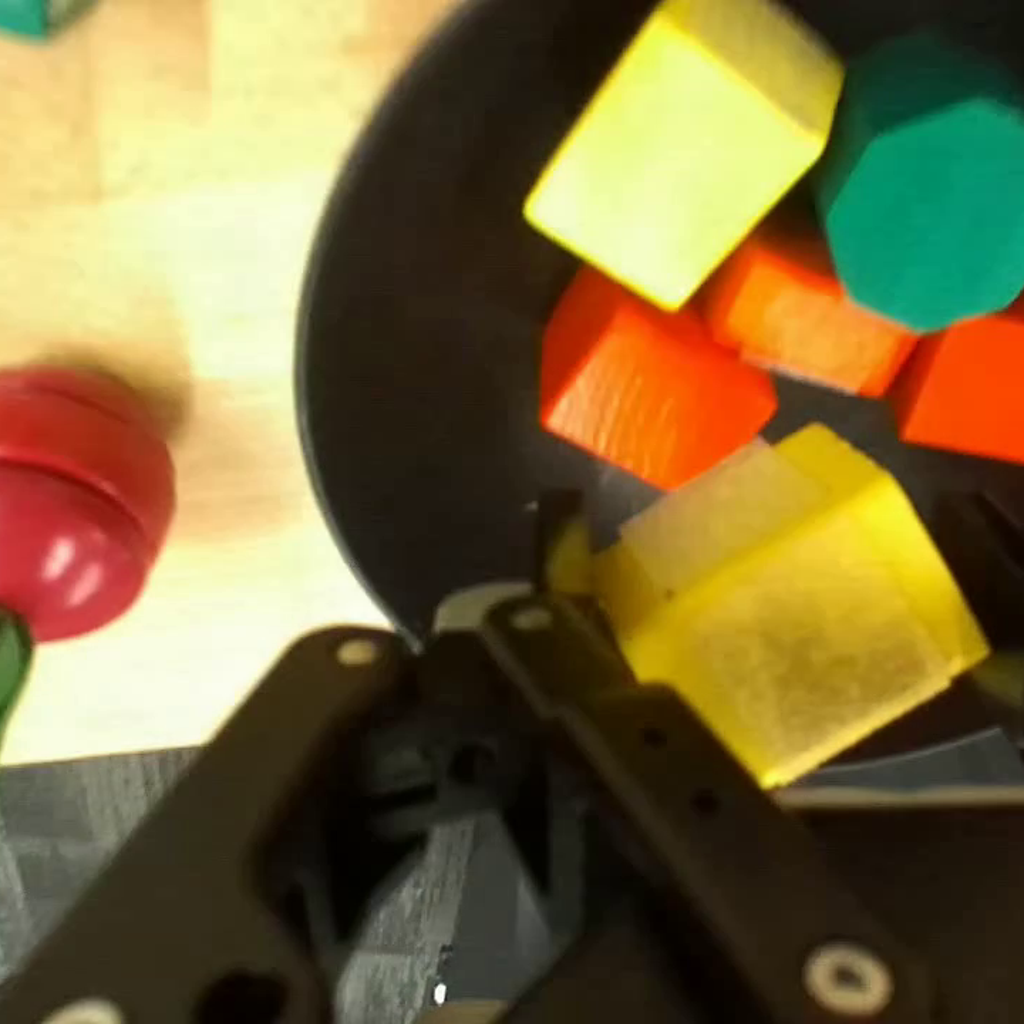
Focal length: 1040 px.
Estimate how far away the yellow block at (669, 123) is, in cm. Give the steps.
True span ≈ 3.3 cm
Edges: (606, 80), (778, 199)
Apparent span = √((778 - 606)² + (199 - 80)²) = 209 px
Distance = focal length × true span / apparent span = 1040 × 3.3 / 209 = 16.4 cm
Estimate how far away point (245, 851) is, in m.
0.09
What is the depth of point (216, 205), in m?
0.21
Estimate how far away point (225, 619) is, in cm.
28.9
